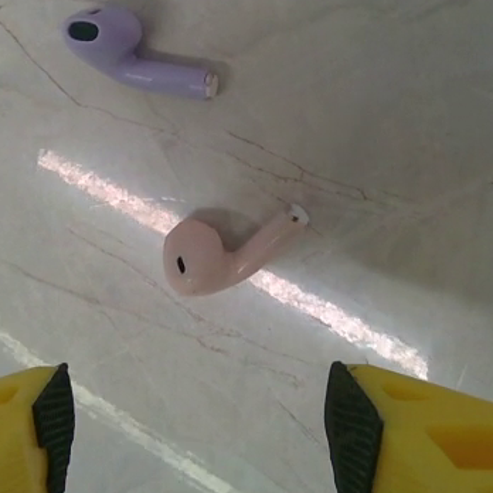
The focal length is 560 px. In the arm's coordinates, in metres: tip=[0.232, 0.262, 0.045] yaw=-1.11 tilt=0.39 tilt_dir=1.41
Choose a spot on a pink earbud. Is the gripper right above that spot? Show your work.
Pink earbud: pixel (217, 254)
Spot straight below the gripper: (247, 303)
Gap right in the picture ≈ -0.005 m
Gap up in the picture ≈ 0.014 m
Picture right, in the arm's axes = (cos(yaw), sin(yaw)) = (cos(-1.11), sin(-1.11)) = (0.445, -0.896)
Picture up, in the arm's axes = (-sin(yaw), cos(yaw)) = (0.896, 0.445)
Move = gap right · picture right + gap up · picture up = -0.005 · (0.445, -0.896) + 0.014 · (0.896, 0.445) = (0.010, 0.011) m
Goal = tip + move = (0.232, 0.262) + (0.010, 0.011) = (0.242, 0.273) m
Length of the move = √(0.010² + 0.011²) = 0.015 m
Lined up (within 0.02 m)? 0.015 < 0.02, so yes
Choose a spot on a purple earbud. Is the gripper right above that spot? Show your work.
Purple earbud: pixel (132, 48)
Spot straight below the gripper: (247, 303)
Gap right in the picture ≈ -0.023 m
Gap up in the picture ≈ 0.057 m
Picture right, in the arm's axes = (cos(yaw), sin(yaw)) = (cos(-1.11), sin(-1.11)) = (0.445, -0.896)
Picture up, in the arm's axes = (-sin(yaw), cos(yaw)) = (0.896, 0.445)
Move = gap right · picture right + gap up · picture up = -0.023 · (0.445, -0.896) + 0.057 · (0.896, 0.445) = (0.041, 0.046) m
Goal = tip + move = (0.232, 0.262) + (0.041, 0.046) = (0.273, 0.308) m
Length of the move = √(0.041² + 0.046²) = 0.062 m
Lined up (within 0.02 m)? 0.062 ≥ 0.02, so no
